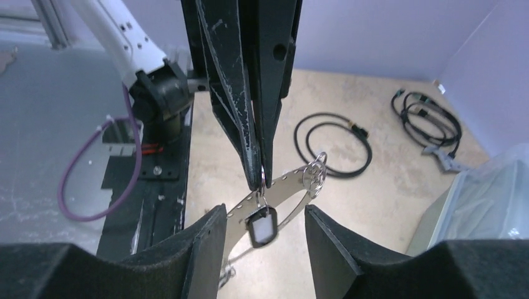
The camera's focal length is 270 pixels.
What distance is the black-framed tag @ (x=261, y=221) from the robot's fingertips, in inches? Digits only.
1.4
